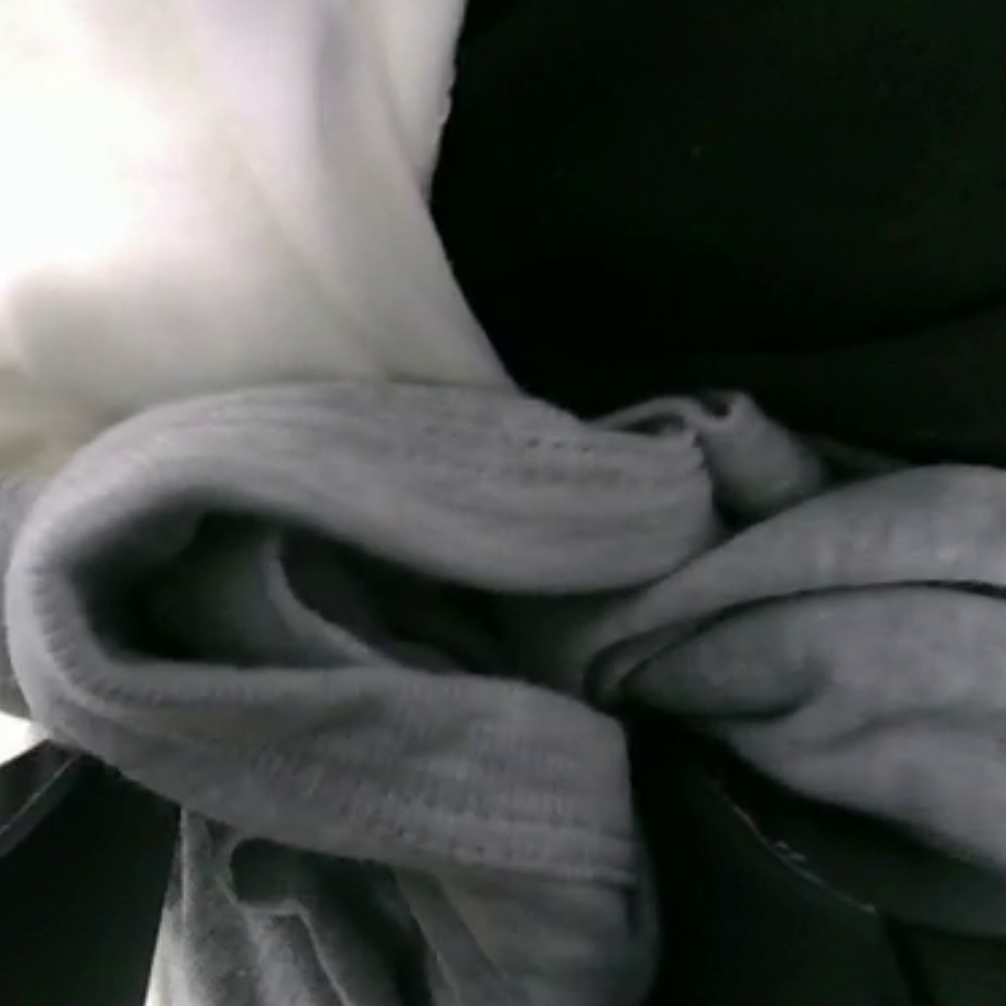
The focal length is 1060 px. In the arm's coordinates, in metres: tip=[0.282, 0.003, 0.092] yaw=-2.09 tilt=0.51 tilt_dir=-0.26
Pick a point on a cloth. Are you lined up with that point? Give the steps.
Cloth: pixel (362, 621)
Going straight down, the gripper lands at: (382, 693)
Offset right in the image: about 0.003 m
Offset up in the image: about 0.026 m
Image right, in the arm's axes = (cos(yaw), sin(yaw)) = (cos(-2.09), sin(-2.09)) = (-0.496, -0.868)
Image up, in the arm's axes = (-sin(yaw), cos(yaw)) = (0.868, -0.496)
Move = offset right * image right + offset up * image up = 0.003 * (-0.496, -0.868) + 0.026 * (0.868, -0.496) = (0.021, -0.015) m
New position = tip + move = (0.282, 0.003) + (0.021, -0.015) = (0.303, -0.012) m
Distance to move = sqrt(0.021^2 + (-0.015)^2) = 0.026 m
Lined up (within 0.02 m)? 0.026 >= 0.02, so no
